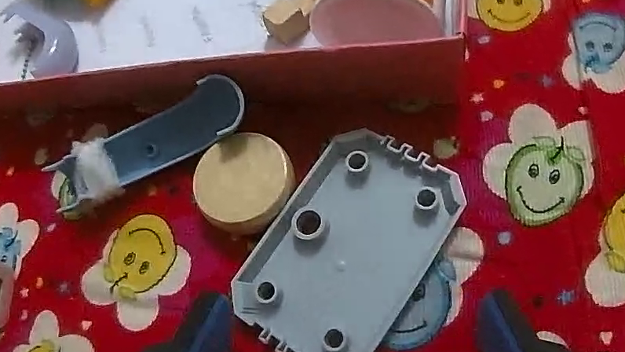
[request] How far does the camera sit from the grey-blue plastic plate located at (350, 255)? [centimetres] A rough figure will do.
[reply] The camera is 13 centimetres from the grey-blue plastic plate located at (350, 255).
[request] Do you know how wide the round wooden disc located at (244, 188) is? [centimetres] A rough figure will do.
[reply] roughly 3 centimetres
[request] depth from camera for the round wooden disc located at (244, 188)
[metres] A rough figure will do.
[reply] Its depth is about 0.14 metres.
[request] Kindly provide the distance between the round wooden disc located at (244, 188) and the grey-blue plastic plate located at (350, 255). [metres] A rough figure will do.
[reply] It comes to 0.04 metres.
